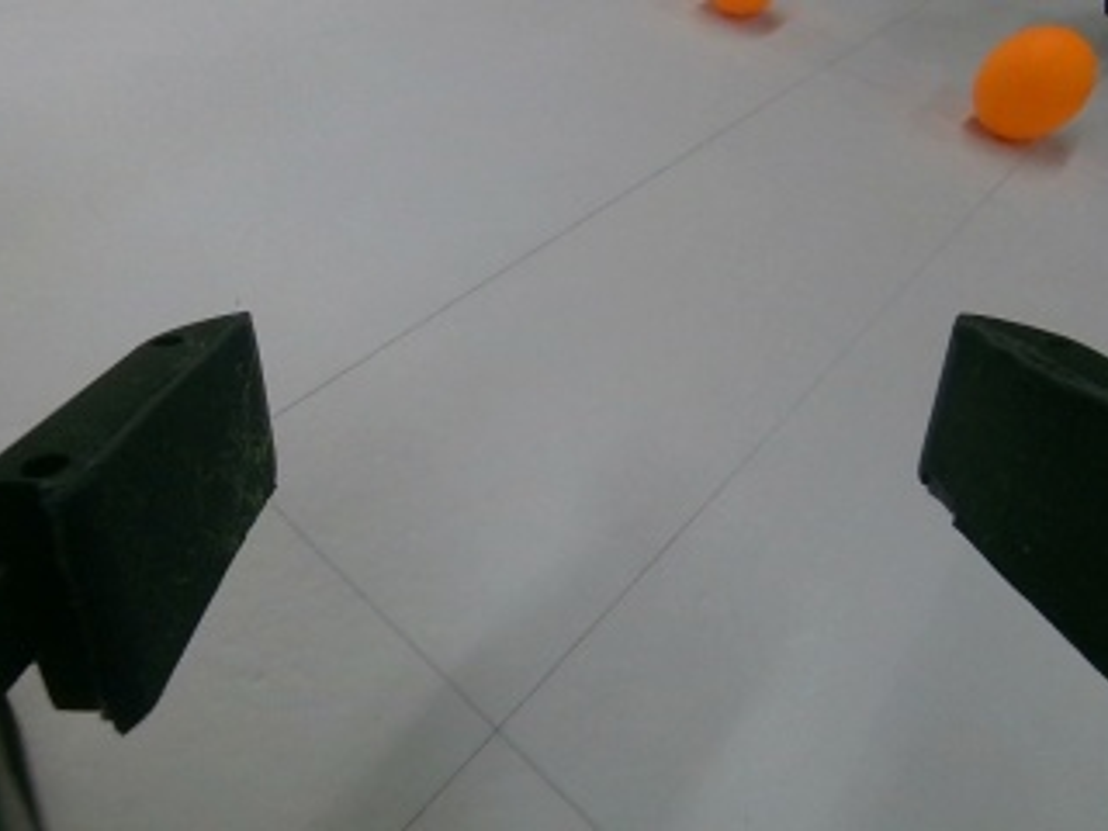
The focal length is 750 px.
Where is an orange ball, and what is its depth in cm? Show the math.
Pixel: (1037, 74)
Edges: (998, 46), (1067, 115)
Span in the image = √((1067 − 998)² + (115 − 46)²) = 98 px
Real span ≈ 3.7 cm
Depth = focal length × real span / span in the image = 750 × 3.7 / 98 = 28.3 cm
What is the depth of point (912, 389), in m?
0.208
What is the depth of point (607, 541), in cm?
17.0
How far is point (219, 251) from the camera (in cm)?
22.1
